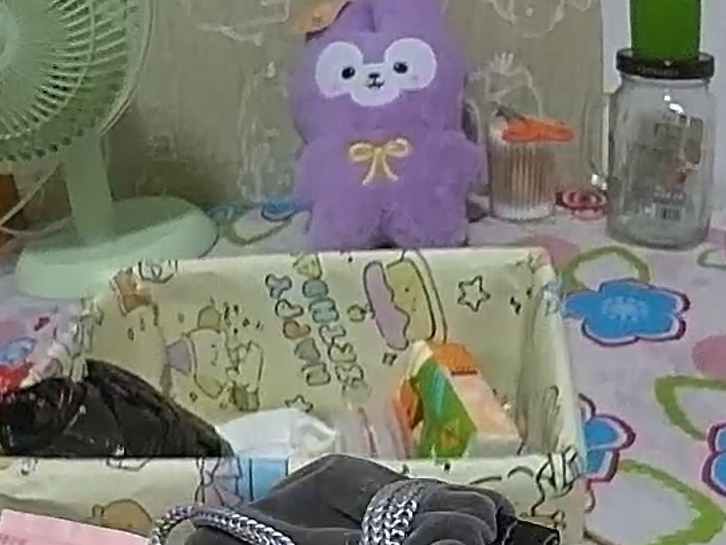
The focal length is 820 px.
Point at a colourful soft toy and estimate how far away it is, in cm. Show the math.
Position in the image: (393, 162)
Edge pixels: (295, 122), (460, 112)
Span in pixels = sqrt((460 - 295)**2 + (122 - 112)**2) = 165 px
True span ~ 12.5 cm
Depth = focal length * true span / span in pixels = 820 * 12.5 / 165 = 62.1 cm
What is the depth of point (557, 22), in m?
0.644
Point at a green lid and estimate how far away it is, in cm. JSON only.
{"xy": [659, 18], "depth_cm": 51.2}
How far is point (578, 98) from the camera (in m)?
0.676
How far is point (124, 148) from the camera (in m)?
0.717
